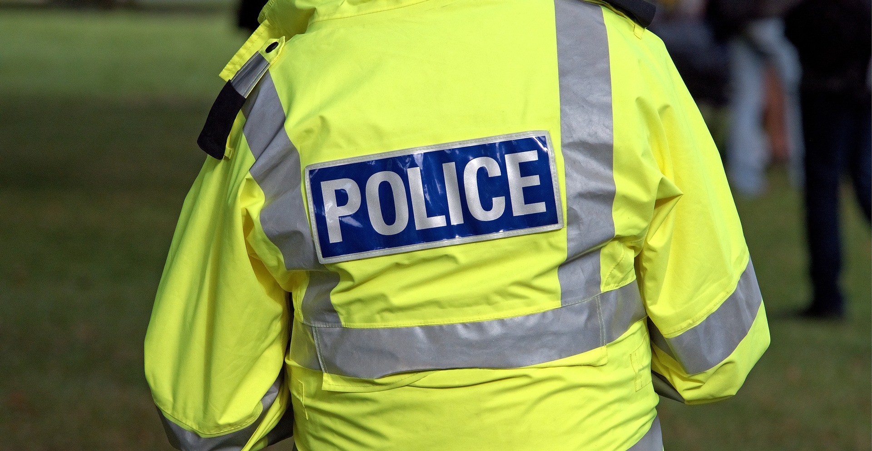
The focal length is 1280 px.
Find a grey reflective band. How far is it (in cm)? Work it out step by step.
Location: (476, 338)
Endpoints: (298, 361), (643, 317)
Span in the image = sqrt((643 - 298)^2 + (361 - 317)^2) = 348 px
Actual span ≈ 39.8 cm
Distance from the camera = focal length * actual span / span in the image = 1280 * 39.8 / 348 = 146.4 cm
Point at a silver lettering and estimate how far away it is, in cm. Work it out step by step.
Location: (474, 189)
Endpoints: (477, 158), (487, 220)
Span in the image = sqrt((487 - 477)^2 + (220 - 158)^2) = 63 px
Actual span ≈ 7.1 cm
Distance from the camera = focal length * actual span / span in the image = 1280 * 7.1 / 63 = 144.3 cm
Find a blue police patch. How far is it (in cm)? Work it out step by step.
Location: (434, 196)
Endpoints: (310, 215), (556, 178)
Span in the image = sqrt((556 - 310)^2 + (215 - 178)^2) = 249 px
Actual span ≈ 28.0 cm
Distance from the camera = focal length * actual span / span in the image = 1280 * 28.0 / 249 = 143.9 cm
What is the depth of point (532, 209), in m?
1.439
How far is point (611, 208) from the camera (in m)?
1.462
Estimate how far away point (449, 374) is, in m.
1.461
